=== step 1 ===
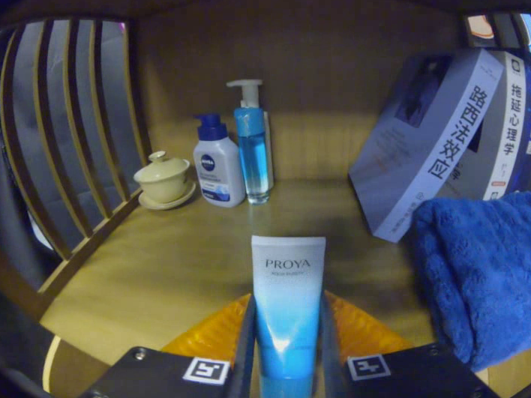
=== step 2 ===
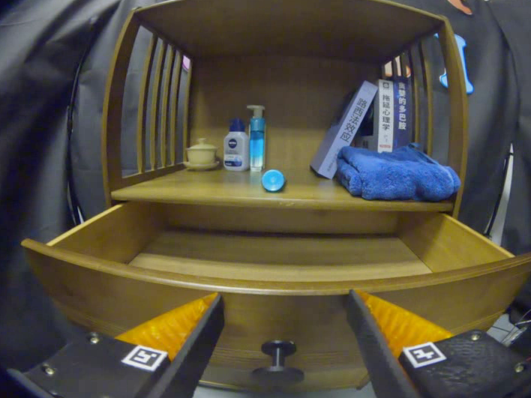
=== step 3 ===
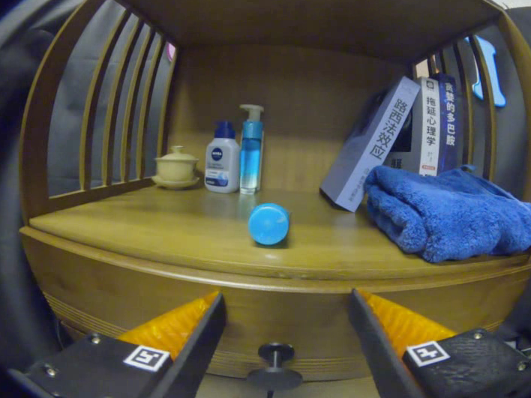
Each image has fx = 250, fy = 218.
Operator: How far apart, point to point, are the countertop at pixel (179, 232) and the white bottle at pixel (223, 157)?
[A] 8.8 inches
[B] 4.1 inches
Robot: [A] 8.8 inches
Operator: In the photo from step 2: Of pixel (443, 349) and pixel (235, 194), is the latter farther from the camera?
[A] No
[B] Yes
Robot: [B] Yes
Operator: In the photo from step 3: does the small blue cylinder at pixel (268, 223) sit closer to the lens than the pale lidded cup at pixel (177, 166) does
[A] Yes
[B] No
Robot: [A] Yes
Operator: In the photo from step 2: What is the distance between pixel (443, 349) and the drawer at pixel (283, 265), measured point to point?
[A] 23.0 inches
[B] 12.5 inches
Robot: [B] 12.5 inches
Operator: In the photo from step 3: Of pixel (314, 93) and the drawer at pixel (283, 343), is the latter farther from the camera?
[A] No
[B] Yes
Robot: [A] No
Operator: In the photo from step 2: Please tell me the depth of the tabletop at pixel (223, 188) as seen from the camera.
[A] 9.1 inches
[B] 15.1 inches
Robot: [B] 15.1 inches
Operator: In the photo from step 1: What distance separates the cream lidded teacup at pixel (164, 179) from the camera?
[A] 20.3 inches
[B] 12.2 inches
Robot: [B] 12.2 inches
